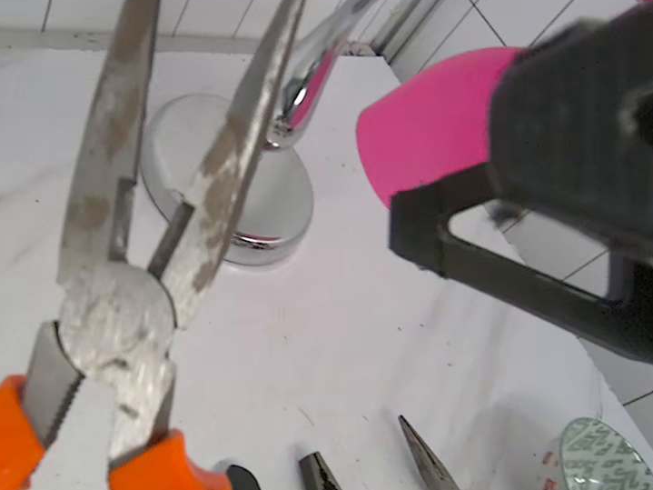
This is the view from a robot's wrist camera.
Operator: Compute the depth of the spot at [267, 249] in camera coordinates. Answer in cm. Reply in plain English.
Robot: Roughly 47.0 centimeters.
Operator: Which is the more faraway one, the spot at [14, 131] or the spot at [325, 249]? Reply in plain English.
Robot: The spot at [325, 249] is the more distant one.
Operator: Work out how much farther the spot at [262, 449] lies from the camera than the spot at [19, 389] does. Answer in cm. Reply in plain English.
Robot: by 30.1 centimeters
